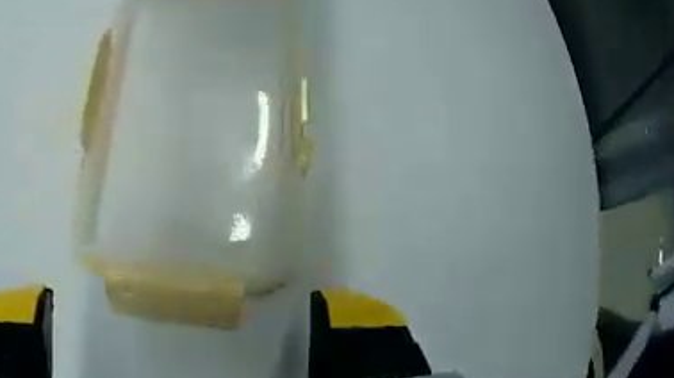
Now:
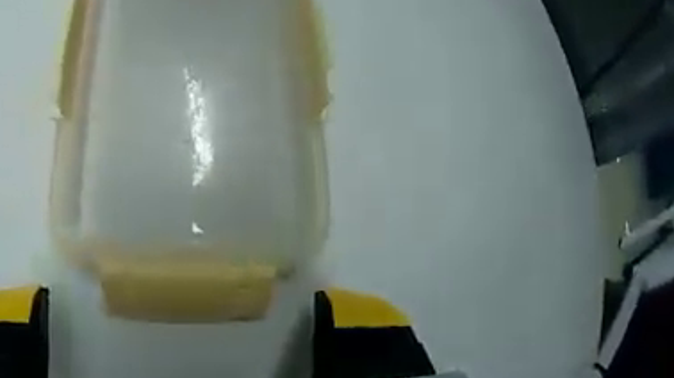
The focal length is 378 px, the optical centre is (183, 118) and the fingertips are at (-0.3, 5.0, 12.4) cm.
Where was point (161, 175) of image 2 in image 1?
[168, 199]
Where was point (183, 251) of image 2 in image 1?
[181, 266]
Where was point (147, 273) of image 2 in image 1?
[146, 283]
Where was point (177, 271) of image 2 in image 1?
[172, 283]
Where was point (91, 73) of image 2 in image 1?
[114, 111]
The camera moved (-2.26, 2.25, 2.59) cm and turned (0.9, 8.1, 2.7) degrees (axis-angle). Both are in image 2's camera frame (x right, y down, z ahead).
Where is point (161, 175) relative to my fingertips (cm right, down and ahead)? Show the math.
Same point in image 1: (168, 199)
Lens distortion: small
With the camera's turn undone = (168, 199) rotated by (-0.9, -8.1, -2.7) degrees = (118, 208)
Shift in x = 118 − 161 = -43 px
Pixels from centre = 118 − 183 = -65 px
Depth = (focal length × move right − pixels from centre × move ahead) / shift = (378 × (-2.26) − (-65) × 2.59) / (-43) = (-854.28 − (-168.35)) / (-43) = -685.93 / (-43) = 16.0 cm
Right of the camera = (x − centre x) × depth / focal length = (161 − 183) × 16.0 / 378 = -0.9 cm
Down from the camera = (y − centre y) × depth / focal length = (175 − 118) × 16.0 / 378 = 2.4 cm
Offset = (right, down, depth) − fingertips = (-0.9, 2.4, 16.0) − (-0.3, 5.0, 12.4) = (-0.6, -2.6, 3.6) cm
Between the fingers? no
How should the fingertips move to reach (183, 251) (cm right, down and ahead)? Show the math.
Same point in image 1: (181, 266)
Lens distortion: small
With the camera's turn undone = (181, 266) rotated by (-0.9, -8.1, -2.7) degrees = (134, 276)
Shift in x = 134 − 183 = -49 px
Pixels from centre = 134 − 183 = -49 px
Depth = (focal length × move right − pixels from centre × move ahead) / shift = (378 × (-2.26) − (-49) × 2.59) / (-49) = (-854.28 − (-126.91)) / (-49) = -727.37 / (-49) = 14.8 cm
Right of the camera ≈ 0.0 cm
Down from the camera ≈ 5.4 cm
Offset = (right, down, depth) − fingertips = (0.0, 5.4, 14.8) − (-0.3, 5.0, 12.4) = (0.3, 0.4, 2.4) cm
Between the fingers? no
